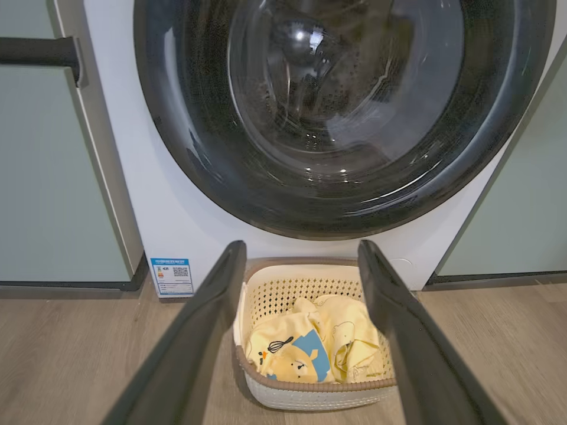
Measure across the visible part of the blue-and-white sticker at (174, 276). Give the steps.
Physical size ≈ 7.1 cm
Opposite edges: (154, 276), (191, 276)
Size in the image = 191 - 154 = 37 px
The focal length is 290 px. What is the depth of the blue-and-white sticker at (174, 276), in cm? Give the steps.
Depth = focal length · physical size / size in the image = 290 · 7.1 / 37 = 55.6 cm
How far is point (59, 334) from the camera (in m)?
0.556
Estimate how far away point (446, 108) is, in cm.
39.5
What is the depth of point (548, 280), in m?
0.821
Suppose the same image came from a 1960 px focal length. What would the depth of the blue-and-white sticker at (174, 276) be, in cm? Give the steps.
Depth = focal length · physical size / size in the image = 1960 · 7.1 / 37 = 376.1 cm
